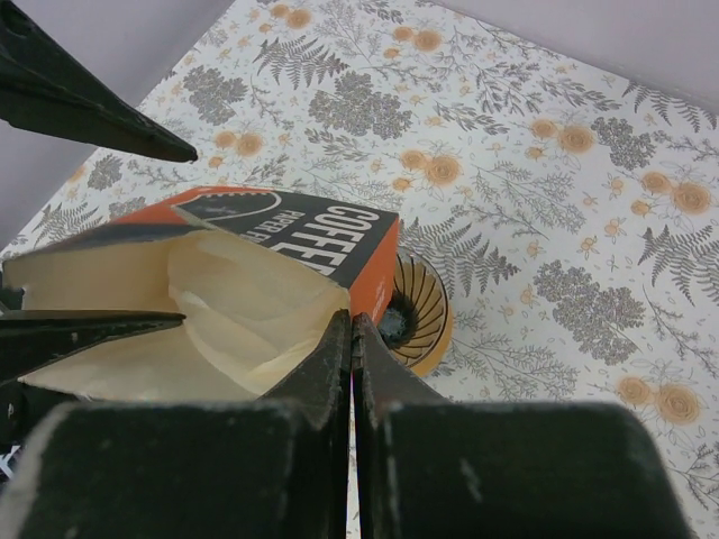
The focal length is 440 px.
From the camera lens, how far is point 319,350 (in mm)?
108

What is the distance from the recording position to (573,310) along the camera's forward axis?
0.490 metres

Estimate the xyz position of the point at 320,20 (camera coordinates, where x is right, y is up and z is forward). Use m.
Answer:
(-0.058, 0.396, 0.691)

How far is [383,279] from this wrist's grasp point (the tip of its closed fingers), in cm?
4.4

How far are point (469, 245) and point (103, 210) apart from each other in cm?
52.2

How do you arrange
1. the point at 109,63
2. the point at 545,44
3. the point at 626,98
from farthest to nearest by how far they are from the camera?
the point at 109,63
the point at 545,44
the point at 626,98

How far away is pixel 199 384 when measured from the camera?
0.180 m

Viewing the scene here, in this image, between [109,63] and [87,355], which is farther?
[109,63]

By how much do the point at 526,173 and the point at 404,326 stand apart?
27.6 cm

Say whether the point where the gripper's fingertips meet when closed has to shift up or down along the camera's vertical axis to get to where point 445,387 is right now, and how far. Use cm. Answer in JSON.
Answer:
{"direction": "down", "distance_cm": 11.2}

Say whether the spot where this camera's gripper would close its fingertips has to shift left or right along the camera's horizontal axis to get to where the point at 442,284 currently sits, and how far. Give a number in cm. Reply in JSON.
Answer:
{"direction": "right", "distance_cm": 7.8}

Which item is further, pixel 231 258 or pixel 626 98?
pixel 626 98

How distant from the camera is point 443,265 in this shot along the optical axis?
0.531 m

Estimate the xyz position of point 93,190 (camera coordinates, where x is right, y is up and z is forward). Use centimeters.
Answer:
(-39.7, 12.2, 65.7)

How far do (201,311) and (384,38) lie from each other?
607 mm

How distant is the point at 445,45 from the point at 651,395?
52.4cm

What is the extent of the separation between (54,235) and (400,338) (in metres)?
0.550

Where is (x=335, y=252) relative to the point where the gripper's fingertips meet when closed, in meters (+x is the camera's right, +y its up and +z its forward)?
(-0.007, 0.025, 0.022)

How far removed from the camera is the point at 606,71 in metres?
0.580

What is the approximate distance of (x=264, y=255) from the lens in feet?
0.562

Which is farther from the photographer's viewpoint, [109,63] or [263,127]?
[109,63]

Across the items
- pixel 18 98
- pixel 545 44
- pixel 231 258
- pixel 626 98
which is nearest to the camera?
pixel 18 98

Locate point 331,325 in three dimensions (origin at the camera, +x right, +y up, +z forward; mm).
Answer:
(-8, -16, 131)

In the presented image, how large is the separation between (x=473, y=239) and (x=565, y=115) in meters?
0.212

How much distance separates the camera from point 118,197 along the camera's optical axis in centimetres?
64.5

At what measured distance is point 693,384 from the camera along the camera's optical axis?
447mm

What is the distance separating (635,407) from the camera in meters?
0.449
